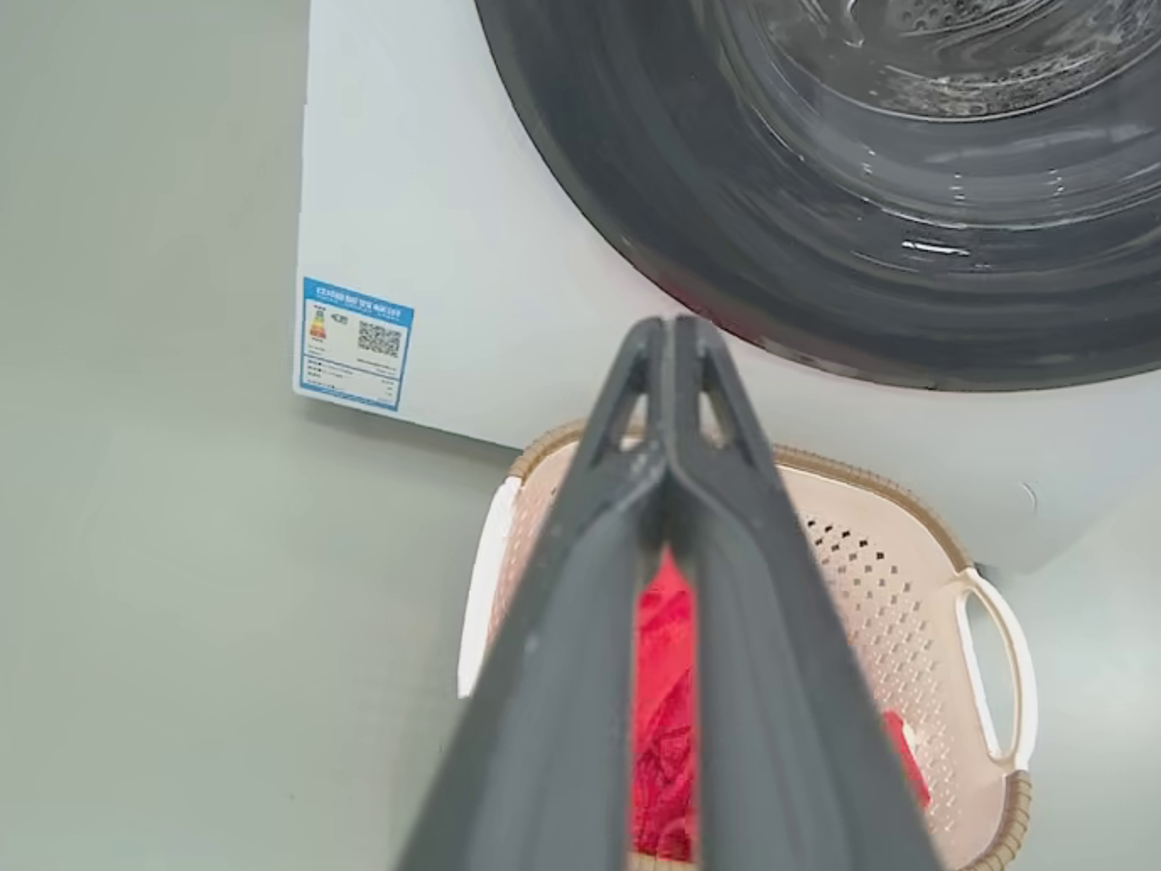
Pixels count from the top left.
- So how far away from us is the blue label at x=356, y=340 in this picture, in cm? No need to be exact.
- ~56 cm
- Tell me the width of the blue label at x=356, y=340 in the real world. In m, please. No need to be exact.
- ~0.07 m
